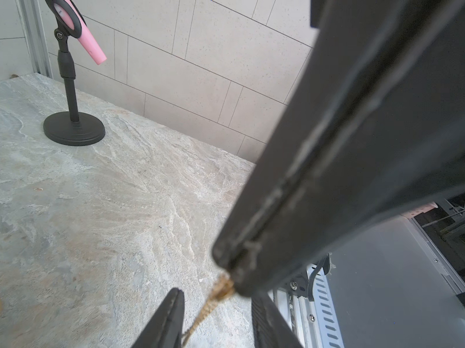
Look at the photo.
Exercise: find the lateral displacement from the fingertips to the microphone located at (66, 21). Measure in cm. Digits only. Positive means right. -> -23.8
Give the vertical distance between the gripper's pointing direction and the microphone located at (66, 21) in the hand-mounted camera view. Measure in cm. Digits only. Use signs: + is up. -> 16.2
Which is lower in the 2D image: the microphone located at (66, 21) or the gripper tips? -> the gripper tips
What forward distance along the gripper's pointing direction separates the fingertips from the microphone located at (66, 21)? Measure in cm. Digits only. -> 32.1
